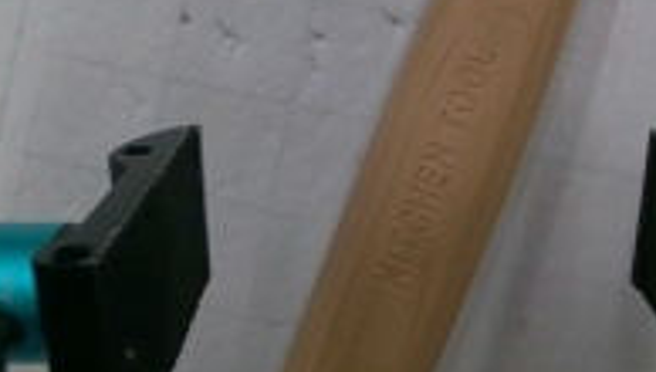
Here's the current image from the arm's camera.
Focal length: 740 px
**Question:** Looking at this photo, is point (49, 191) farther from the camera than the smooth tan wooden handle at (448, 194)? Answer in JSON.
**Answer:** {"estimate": true}

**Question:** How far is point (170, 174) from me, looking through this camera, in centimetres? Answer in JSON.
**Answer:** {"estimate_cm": 9.1}

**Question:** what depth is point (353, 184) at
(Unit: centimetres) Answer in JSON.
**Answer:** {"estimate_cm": 11.9}

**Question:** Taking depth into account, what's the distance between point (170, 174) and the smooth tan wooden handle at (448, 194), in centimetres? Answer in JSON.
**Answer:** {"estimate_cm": 4.3}

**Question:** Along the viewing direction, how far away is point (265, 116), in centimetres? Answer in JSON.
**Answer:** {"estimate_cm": 13.4}

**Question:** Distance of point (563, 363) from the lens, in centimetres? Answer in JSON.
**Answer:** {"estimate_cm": 12.8}

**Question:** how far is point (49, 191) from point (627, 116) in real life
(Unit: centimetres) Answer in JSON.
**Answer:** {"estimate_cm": 10.6}

